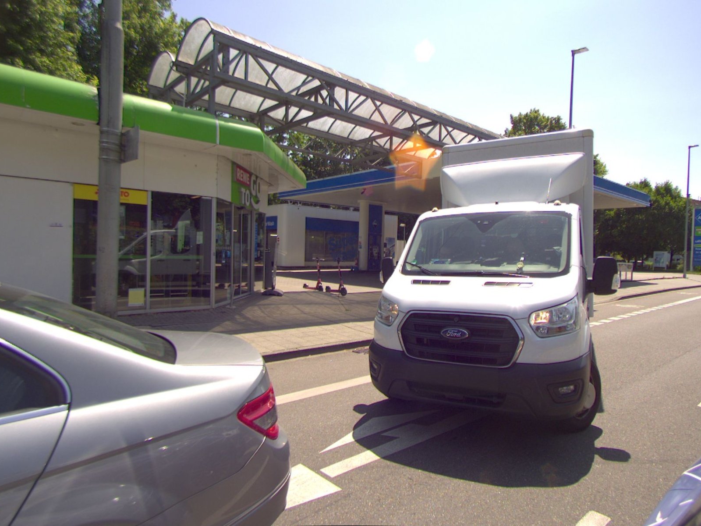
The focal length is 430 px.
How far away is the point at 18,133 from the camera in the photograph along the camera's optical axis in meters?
7.29

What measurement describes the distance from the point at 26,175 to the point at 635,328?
41.4ft

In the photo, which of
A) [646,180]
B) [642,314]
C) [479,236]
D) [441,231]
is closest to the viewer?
[479,236]

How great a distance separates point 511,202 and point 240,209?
782 cm

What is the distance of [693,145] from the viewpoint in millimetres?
34363

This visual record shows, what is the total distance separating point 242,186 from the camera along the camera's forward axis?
11.3 m

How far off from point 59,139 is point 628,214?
200ft

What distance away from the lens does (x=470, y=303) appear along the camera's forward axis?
143 inches

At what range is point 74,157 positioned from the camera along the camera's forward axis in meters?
7.83

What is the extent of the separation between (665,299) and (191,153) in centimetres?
1772

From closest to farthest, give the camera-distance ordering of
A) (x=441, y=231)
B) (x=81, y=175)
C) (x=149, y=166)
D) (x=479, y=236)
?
(x=479, y=236) → (x=441, y=231) → (x=81, y=175) → (x=149, y=166)

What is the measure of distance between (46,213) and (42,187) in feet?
1.42

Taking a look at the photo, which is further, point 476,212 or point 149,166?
point 149,166

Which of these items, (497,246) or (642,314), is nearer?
(497,246)

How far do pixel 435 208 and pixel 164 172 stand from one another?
5.93 meters

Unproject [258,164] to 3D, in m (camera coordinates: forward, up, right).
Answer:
(10.58, 2.31, -2.24)

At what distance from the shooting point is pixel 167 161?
8.91 meters

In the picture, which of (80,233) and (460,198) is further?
(80,233)

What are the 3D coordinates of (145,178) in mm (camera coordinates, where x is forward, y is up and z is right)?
(8640, 1620, -4080)

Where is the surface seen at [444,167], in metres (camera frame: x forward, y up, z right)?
(6.51, 1.38, 1.42)

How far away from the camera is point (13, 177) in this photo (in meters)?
7.30

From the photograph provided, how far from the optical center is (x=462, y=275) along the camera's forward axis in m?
4.10

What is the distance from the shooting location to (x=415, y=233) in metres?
5.19
